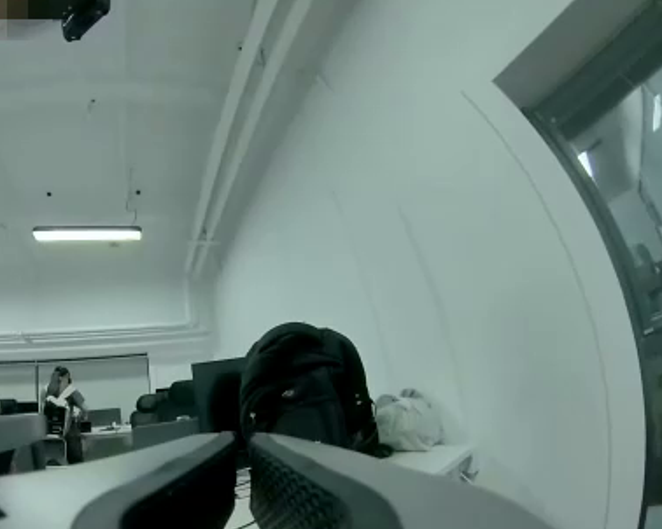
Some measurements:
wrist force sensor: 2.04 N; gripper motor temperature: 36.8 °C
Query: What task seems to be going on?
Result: The gripper seems to be facing a dark backpack on a desk, perhaps to reach for it, though the exact task isn't clear.
Query: Say the depth of the point at (154, 323). (in metres)
Result: 3.16 m.
Query: How far do you reckon the white bag at pixel (410, 421) is from the point at (286, 403)? (in metres)
Result: 0.55 m.
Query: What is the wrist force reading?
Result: The wrist force sensor reads 2.04 N.
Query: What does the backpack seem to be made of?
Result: It seems to be made of black fabric.
Query: Report the depth value at the point at (375, 256). (in metres)
Result: 1.25 m.
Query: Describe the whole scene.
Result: The view looks up across an office-like room with pale walls, a high ceiling and a lit ceiling light. A black backpack and a pale bag sit on a white desk beyond the gripper's jaws. Further back on the left, a person stands near desks and dark chairs, and there is a window or glass panel on the right.
